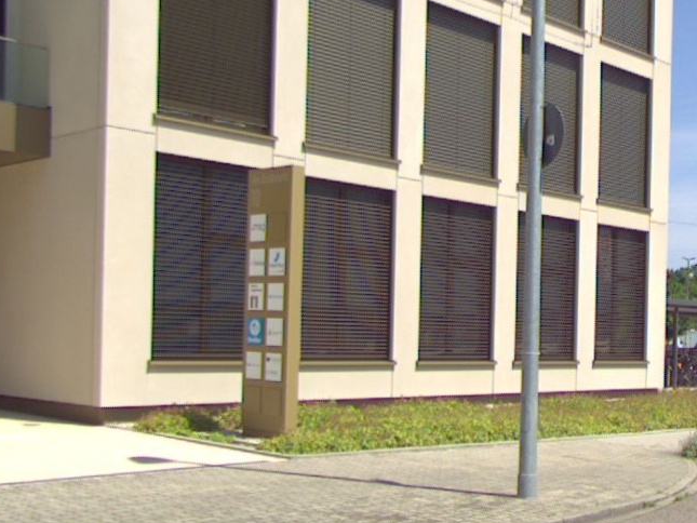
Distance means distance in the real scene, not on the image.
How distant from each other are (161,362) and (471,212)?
296 inches

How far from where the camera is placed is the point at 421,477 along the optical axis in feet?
35.9

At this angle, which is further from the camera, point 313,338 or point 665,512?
point 313,338

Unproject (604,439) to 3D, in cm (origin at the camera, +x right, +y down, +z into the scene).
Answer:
(385, 258, 1570)

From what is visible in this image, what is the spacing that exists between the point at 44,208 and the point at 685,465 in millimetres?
10390

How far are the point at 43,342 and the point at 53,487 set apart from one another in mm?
7368

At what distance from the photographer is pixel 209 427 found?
15.2 m

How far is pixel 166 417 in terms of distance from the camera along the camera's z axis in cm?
1512

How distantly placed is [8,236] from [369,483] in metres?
9.99

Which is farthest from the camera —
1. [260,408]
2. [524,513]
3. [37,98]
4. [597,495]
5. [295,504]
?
[37,98]

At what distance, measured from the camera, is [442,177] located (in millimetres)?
20310

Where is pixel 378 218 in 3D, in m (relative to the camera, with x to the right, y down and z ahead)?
(0.61, -0.73, 19.77)

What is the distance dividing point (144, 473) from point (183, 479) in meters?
0.48

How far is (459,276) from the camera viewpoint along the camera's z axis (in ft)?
68.0

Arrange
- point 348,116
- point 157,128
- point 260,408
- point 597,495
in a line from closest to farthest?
point 597,495 → point 260,408 → point 157,128 → point 348,116

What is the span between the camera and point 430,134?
2037 centimetres

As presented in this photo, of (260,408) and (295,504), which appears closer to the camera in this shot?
(295,504)

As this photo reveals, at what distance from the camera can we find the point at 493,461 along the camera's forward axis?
41.0ft

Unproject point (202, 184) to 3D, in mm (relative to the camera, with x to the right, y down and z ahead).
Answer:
(-2171, -1121, 17333)

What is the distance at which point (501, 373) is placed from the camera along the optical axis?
21.2 meters

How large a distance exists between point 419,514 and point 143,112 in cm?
939

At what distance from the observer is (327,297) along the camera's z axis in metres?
18.7

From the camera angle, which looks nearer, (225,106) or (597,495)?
(597,495)
